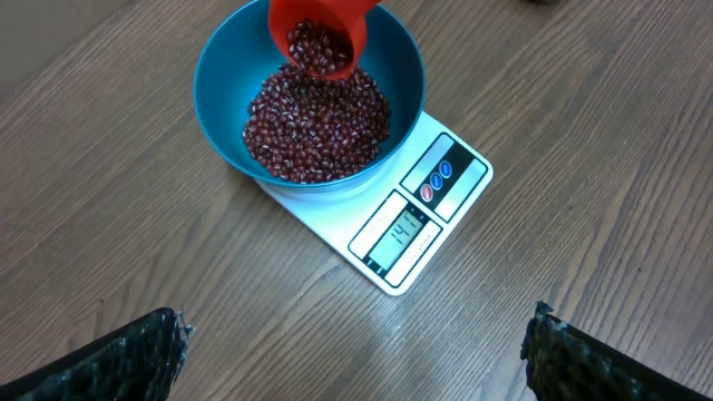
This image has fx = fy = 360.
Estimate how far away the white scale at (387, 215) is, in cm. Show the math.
True size ≈ 15.0 cm
Opposite edges: (326, 241), (432, 117)
Apparent size = sqrt((432 - 326)^2 + (241 - 117)^2) = 163 px
Depth = focal length * true size / apparent size = 360 * 15.0 / 163 = 33.1 cm
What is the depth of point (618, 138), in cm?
35.6
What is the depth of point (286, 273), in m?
0.319
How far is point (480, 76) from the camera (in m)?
0.377
